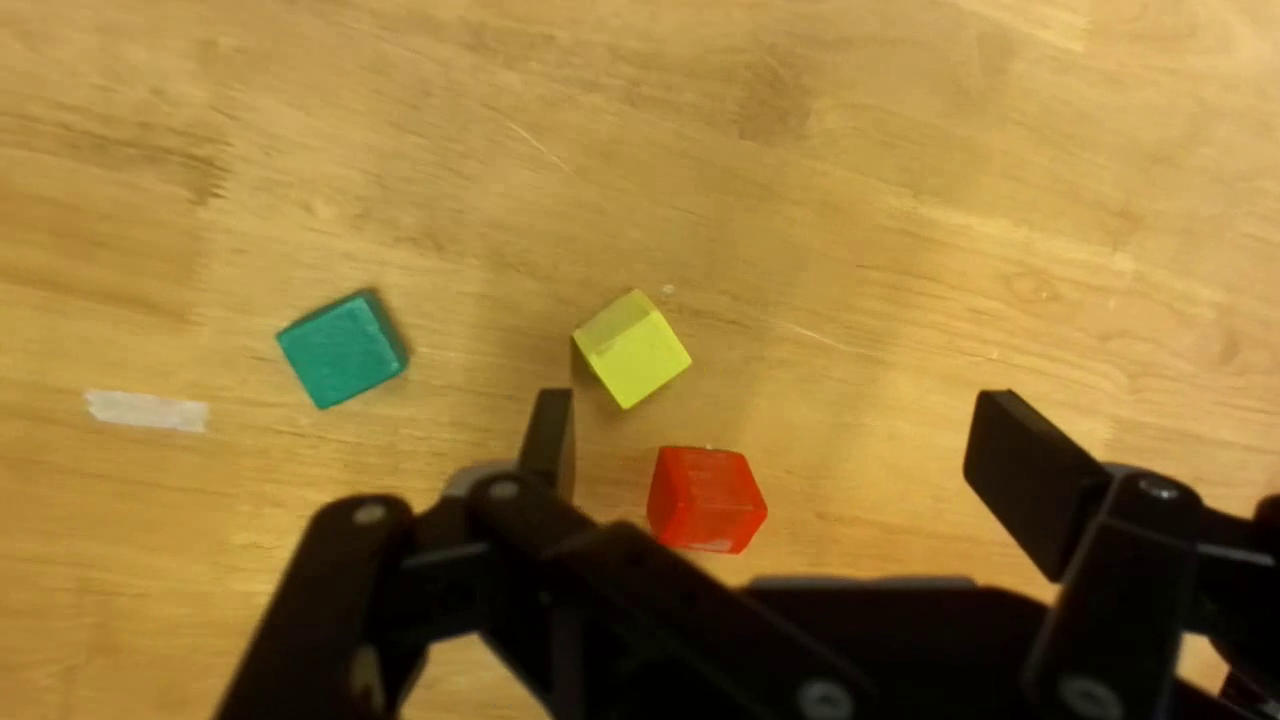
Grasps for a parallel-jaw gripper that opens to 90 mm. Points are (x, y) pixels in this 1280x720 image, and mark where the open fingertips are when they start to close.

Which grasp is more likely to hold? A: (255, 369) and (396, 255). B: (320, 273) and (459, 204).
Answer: A

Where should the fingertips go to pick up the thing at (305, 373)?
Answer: [[280, 378], [419, 310]]

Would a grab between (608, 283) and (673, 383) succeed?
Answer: Yes

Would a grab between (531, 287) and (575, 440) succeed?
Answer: No

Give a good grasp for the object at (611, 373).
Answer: [[569, 381], [681, 306]]

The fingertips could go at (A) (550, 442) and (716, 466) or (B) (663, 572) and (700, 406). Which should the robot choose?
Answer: B

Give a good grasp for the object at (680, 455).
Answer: [[620, 478], [777, 499]]

